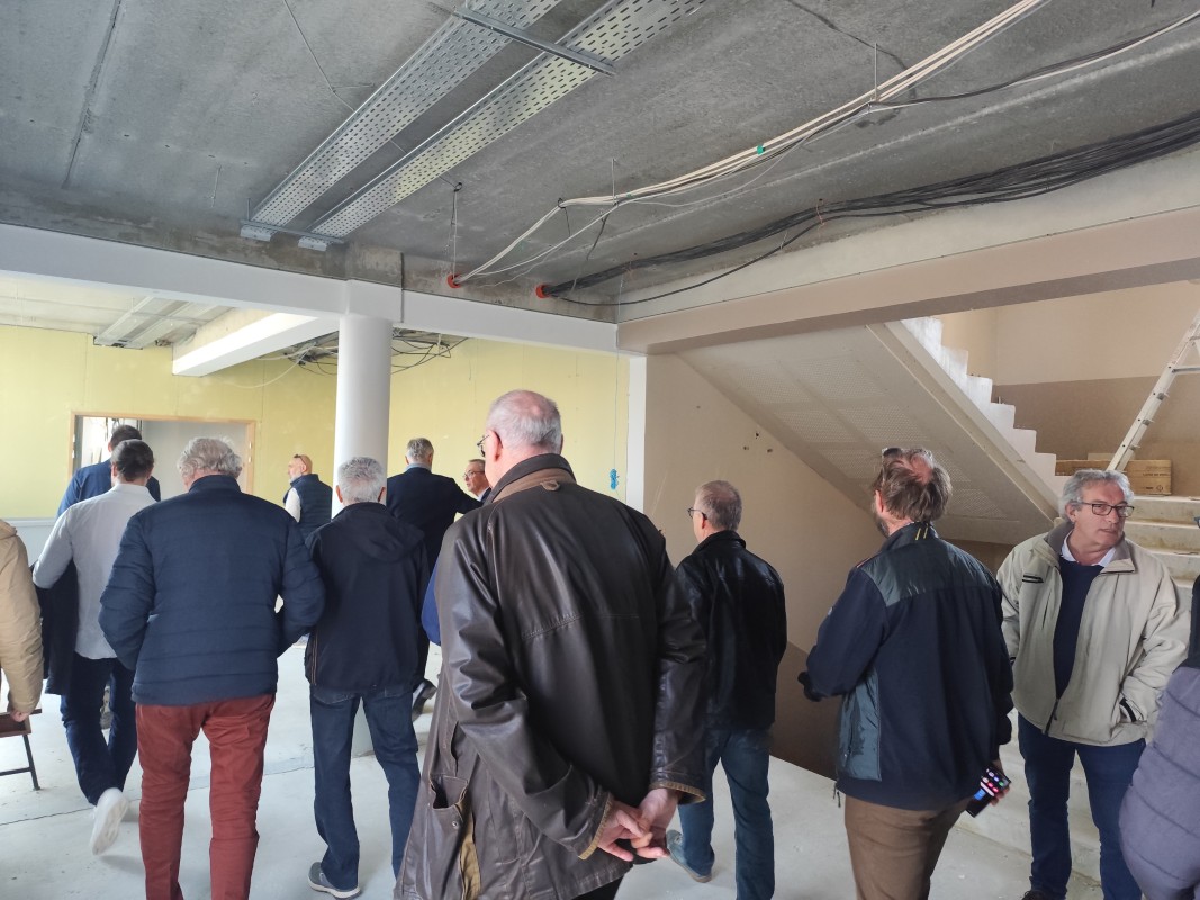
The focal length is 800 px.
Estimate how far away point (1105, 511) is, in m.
2.744
